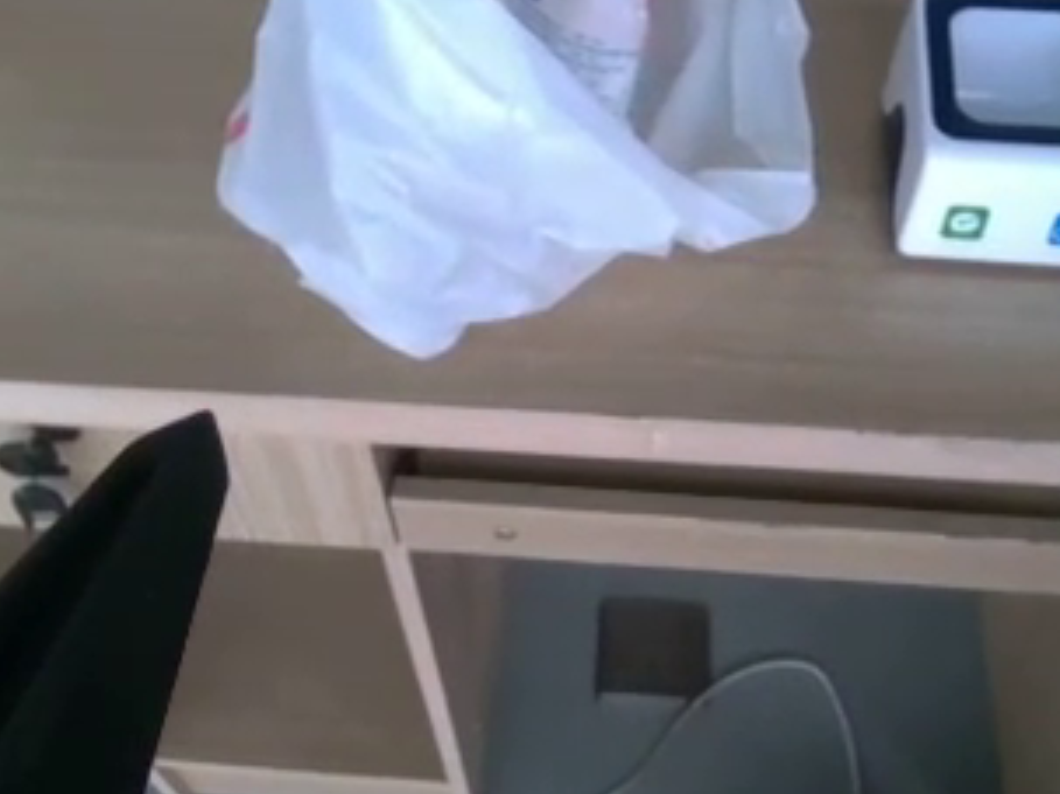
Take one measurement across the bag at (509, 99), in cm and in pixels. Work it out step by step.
Actual span ~ 23.6 cm
Opposite edges: (246, 99), (806, 99)
Apparent span = 806 - 246 = 560 px
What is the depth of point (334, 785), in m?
1.028
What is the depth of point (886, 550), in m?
0.555
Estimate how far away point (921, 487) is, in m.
0.547
